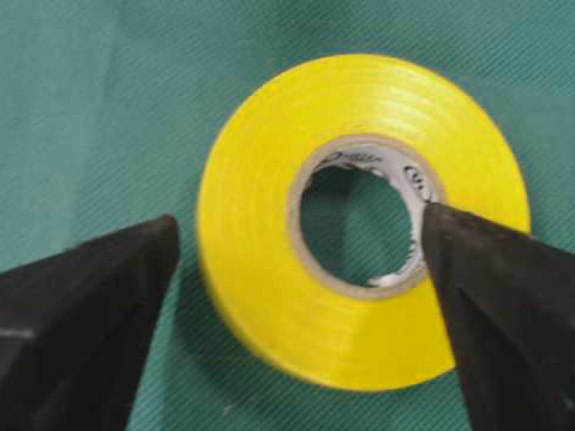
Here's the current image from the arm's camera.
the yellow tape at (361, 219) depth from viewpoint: 18.7 cm
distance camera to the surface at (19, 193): 17.9 cm
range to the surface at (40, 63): 18.5 cm
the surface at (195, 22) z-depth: 19.3 cm
